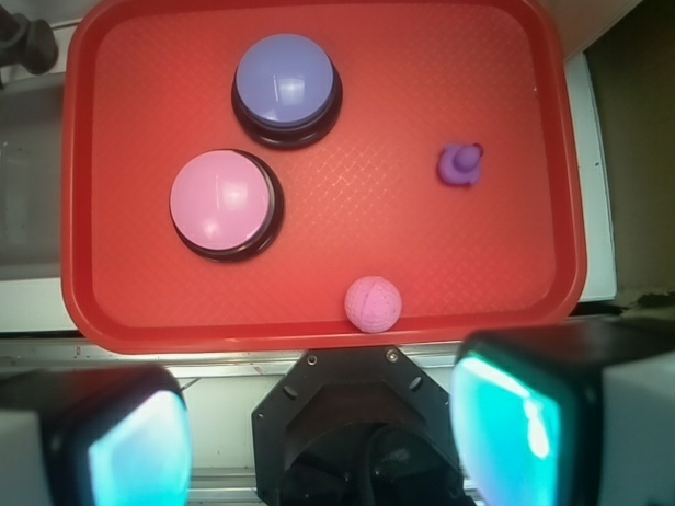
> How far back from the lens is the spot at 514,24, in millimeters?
303 millimeters.
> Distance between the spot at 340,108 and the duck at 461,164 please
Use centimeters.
10.4 centimeters.
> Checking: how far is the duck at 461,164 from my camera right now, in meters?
0.271 meters.
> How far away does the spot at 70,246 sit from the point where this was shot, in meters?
0.255 meters.
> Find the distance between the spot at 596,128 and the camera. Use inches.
12.1 inches.
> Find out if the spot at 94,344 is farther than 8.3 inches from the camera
Yes.
